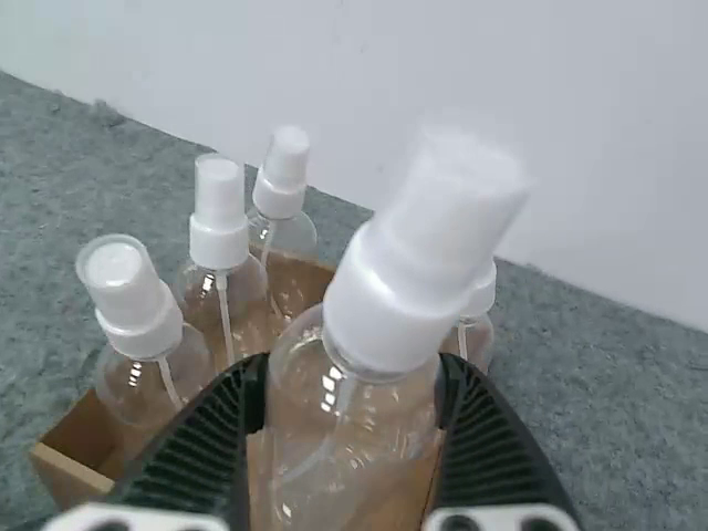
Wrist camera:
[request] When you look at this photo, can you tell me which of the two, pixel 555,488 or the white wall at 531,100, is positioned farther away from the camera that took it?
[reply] the white wall at 531,100
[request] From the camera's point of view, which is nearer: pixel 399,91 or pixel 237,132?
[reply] pixel 399,91
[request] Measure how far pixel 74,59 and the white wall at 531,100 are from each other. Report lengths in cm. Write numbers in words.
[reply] forty-one centimetres
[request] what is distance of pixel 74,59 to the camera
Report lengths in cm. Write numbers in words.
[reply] forty-six centimetres
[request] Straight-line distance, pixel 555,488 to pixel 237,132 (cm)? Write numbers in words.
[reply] forty-two centimetres
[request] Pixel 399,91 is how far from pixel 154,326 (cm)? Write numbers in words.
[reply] twenty-eight centimetres
